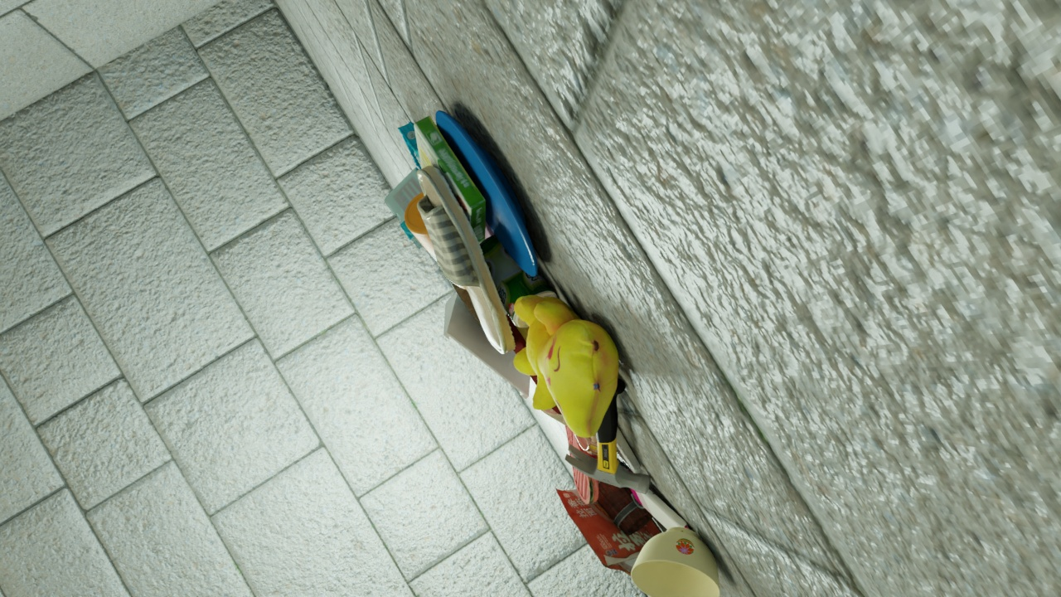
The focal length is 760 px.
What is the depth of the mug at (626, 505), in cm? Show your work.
Edge pixels: (599, 483), (641, 529)
Physical size ≈ 10.8 cm
Apparent size = √((641 - 599)² + (529 - 483)²) = 62 px
Depth = focal length · physical size / apparent size = 760 · 10.8 / 62 = 132.4 cm
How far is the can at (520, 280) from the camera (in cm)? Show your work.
Edge pixels: (494, 235), (554, 297)
Physical size ≈ 11.5 cm
Apparent size = √((554 - 494)² + (297 - 235)²) = 86 px
Depth = focal length · physical size / apparent size = 760 · 11.5 / 86 = 101.6 cm
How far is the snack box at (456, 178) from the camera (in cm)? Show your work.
Edge pixels: (414, 122), (485, 233)
Physical size ≈ 17.1 cm
Apparent size = √((485 - 414)² + (233 - 122)²) = 132 px
Depth = focal length · physical size / apparent size = 760 · 17.1 / 132 = 98.5 cm
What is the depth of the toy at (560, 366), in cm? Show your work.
Edge pixels: (518, 299), (593, 437)
Physical size ≈ 18.3 cm
Apparent size = √((593 - 518)² + (437 - 299)²) = 157 px
Depth = focal length · physical size / apparent size = 760 · 18.3 / 157 = 88.6 cm
